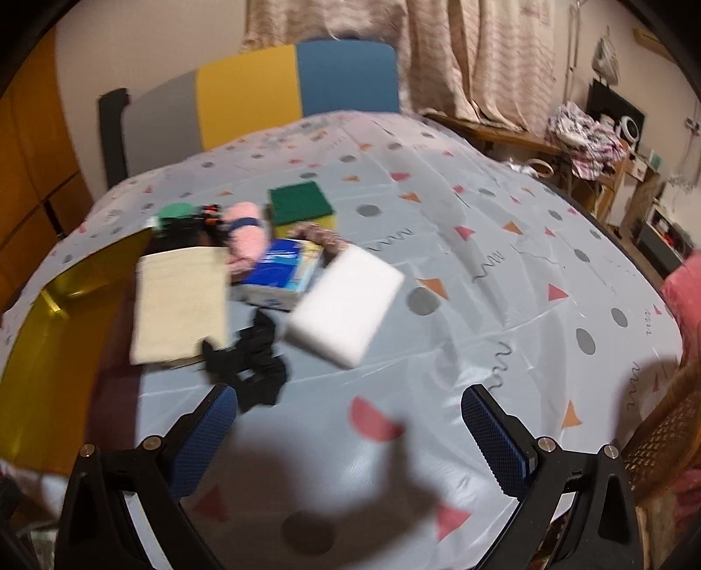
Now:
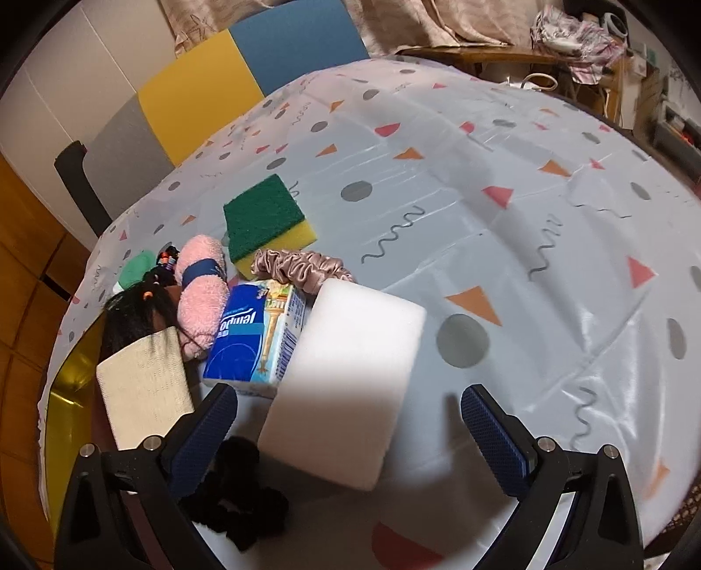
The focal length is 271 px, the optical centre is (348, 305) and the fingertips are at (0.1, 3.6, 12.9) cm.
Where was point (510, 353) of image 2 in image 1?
[452, 315]
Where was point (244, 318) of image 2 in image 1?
[286, 255]
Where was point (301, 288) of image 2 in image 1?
[326, 249]
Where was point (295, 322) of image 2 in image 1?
[319, 264]
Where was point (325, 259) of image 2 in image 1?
[345, 240]
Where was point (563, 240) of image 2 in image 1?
[502, 266]
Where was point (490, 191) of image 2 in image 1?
[458, 229]
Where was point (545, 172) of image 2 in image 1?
[504, 229]
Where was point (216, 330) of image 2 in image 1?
[258, 259]
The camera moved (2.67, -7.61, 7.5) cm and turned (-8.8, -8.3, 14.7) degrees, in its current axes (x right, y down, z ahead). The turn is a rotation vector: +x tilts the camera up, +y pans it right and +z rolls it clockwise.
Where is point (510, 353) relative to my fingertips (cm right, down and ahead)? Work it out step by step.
Match in image 1: (452, 315)
Lens distortion: too large to triangulate
Depth: about 12.4 cm
Right of the camera: about 8.6 cm
Down from the camera: about 2.5 cm
From the fingertips = (right, down, depth) - fingertips = (8.6, 2.5, 12.4) - (0.1, 3.6, 12.9) = (8.5, -1.1, -0.5) cm
Between the fingers? no
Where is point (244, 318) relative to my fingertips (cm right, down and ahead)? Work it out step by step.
Match in image 1: (286, 255)
Lens distortion: small
With the camera's turn undone = (286, 255) rotated by (8.8, 8.3, -14.7) degrees = (308, 226)
Shift in y = 226 - 318 = -92 px
Pixels from centre = 226 - 305 = -79 px
Depth = (focal length * move down - pixels from centre * move ahead) / shift = (271 * (-7.61) - (-79) * 7.5) / (-92) = (-2062.31 - (-592.5)) / (-92) = -1469.81 / (-92) = 16.0 cm
Right of the camera: about -6.5 cm
Down from the camera: about 0.8 cm
From the fingertips = (right, down, depth) - fingertips = (-6.5, 0.8, 16.0) - (0.1, 3.6, 12.9) = (-6.6, -2.8, 3.1) cm
Between the fingers? no
